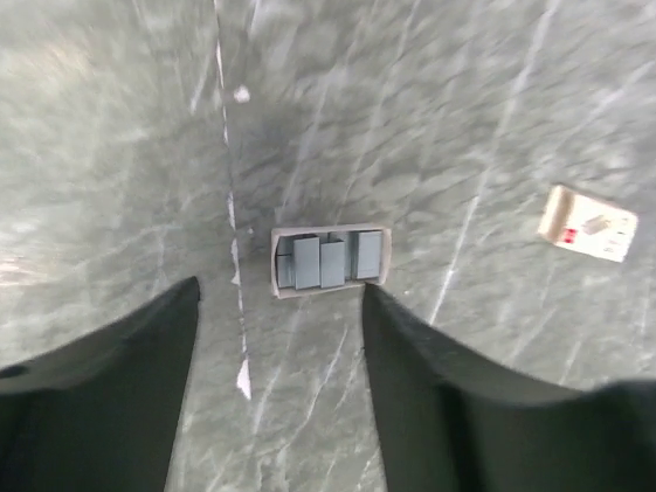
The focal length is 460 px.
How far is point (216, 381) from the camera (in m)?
0.230
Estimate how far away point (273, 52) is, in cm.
19.9
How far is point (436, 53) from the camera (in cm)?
22.3
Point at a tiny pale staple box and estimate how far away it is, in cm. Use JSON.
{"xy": [592, 227], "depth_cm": 26.4}
